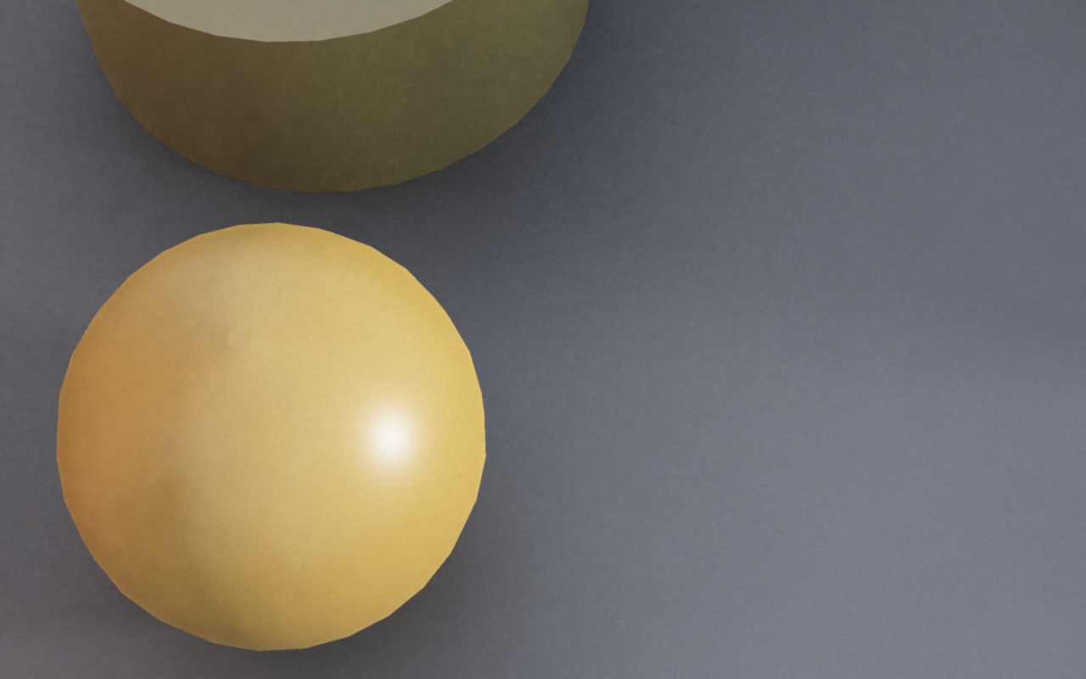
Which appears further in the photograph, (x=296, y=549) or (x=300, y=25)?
(x=300, y=25)

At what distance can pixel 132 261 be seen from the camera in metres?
0.392

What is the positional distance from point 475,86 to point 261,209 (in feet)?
0.155

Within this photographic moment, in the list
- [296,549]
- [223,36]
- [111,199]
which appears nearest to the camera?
[296,549]

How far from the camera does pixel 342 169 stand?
0.390m

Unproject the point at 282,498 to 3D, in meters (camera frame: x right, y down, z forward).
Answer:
(-0.037, 0.023, 0.306)

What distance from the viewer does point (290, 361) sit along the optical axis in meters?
0.307

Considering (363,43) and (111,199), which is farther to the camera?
(111,199)

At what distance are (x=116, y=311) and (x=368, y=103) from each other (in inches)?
2.83

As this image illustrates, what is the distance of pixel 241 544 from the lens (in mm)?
308

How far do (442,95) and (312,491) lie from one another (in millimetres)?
98

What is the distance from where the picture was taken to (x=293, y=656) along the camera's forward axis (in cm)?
35.6

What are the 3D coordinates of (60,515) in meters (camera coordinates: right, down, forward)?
(-0.083, 0.030, 0.369)

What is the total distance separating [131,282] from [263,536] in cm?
4.7

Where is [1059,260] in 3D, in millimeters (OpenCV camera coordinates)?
(93, -14, 385)

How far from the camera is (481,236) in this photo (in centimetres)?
39.2

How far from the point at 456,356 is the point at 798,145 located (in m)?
0.100

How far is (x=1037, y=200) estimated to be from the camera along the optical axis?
391mm

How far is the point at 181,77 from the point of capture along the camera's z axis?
1.222ft

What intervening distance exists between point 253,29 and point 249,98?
19mm

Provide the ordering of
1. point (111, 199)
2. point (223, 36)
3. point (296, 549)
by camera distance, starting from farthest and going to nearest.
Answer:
point (111, 199) → point (223, 36) → point (296, 549)

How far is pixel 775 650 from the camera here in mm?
354

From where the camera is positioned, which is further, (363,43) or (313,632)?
(363,43)
